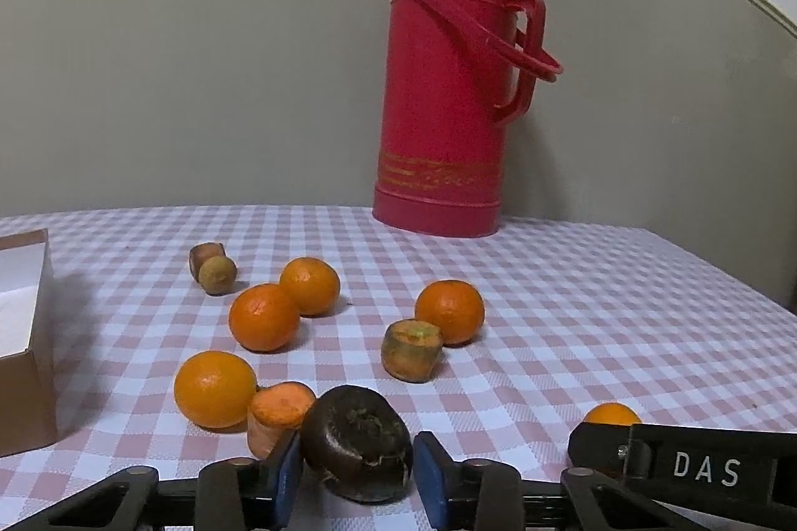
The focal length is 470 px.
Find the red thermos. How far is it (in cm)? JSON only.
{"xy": [447, 86], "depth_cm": 41.7}
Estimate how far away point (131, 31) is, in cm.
46.1
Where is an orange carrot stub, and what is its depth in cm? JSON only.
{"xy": [276, 407], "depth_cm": 16.7}
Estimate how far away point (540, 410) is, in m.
0.22
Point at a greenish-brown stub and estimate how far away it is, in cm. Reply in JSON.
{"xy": [413, 348], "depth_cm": 22.6}
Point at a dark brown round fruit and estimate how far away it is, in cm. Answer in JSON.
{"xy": [357, 448], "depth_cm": 14.0}
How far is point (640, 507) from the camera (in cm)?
7.6
